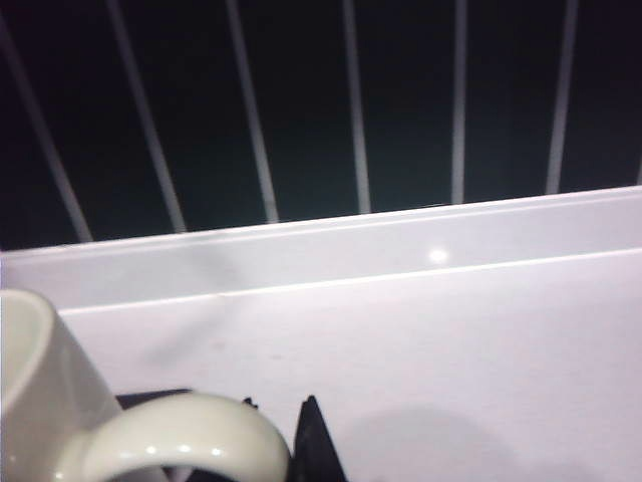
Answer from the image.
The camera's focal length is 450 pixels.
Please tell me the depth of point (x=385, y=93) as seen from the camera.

340 millimeters

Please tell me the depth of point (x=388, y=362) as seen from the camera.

306 millimeters

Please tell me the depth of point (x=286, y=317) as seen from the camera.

360 millimeters

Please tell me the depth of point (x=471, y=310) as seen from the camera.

346 millimeters

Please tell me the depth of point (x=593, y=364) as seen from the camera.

288 millimeters

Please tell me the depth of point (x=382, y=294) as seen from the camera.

375 millimeters

